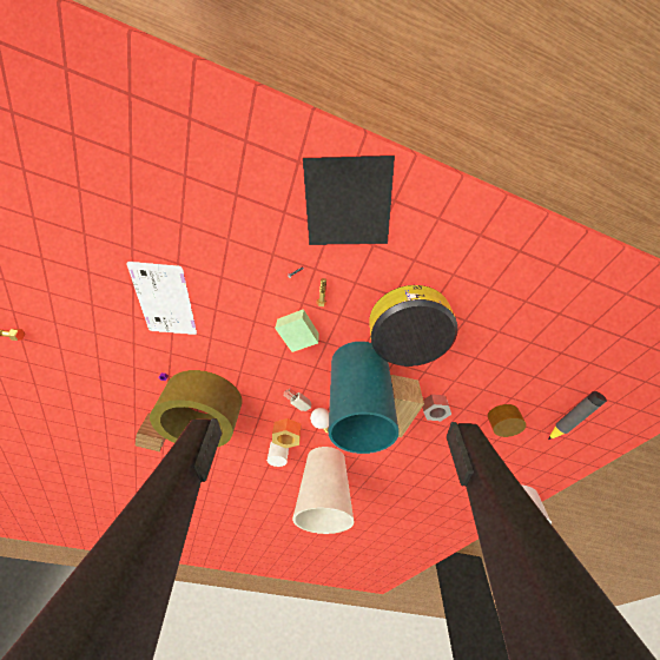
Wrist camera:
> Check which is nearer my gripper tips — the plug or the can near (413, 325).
the can
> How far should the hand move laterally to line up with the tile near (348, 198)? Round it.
right: 1 cm
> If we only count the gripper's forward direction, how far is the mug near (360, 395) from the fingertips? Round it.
14 cm
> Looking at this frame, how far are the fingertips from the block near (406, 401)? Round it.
29 cm
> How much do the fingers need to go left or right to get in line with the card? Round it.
left: 18 cm
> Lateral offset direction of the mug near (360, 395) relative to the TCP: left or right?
right
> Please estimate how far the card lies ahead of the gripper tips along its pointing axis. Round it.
23 cm
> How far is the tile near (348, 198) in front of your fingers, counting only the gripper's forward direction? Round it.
22 cm
